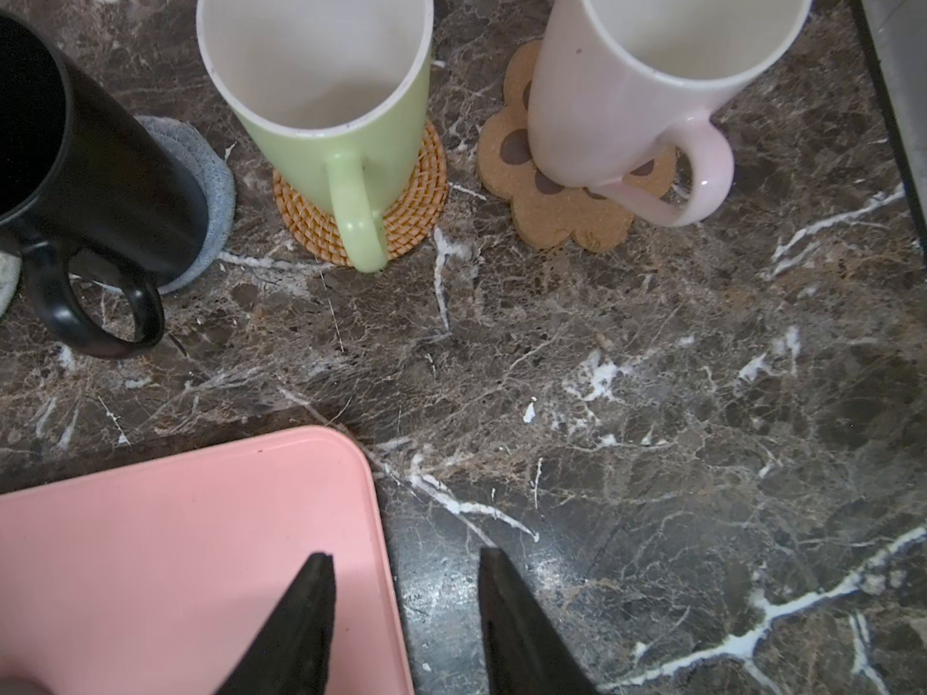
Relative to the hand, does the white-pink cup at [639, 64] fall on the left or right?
right

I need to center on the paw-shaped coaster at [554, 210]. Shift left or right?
right

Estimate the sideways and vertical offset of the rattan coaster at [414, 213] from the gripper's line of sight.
0cm right / 5cm up

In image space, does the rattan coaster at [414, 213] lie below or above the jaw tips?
above

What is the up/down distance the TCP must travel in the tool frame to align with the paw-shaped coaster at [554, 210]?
5cm up

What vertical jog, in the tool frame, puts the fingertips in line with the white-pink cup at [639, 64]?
11cm up

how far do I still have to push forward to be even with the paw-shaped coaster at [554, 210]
18cm

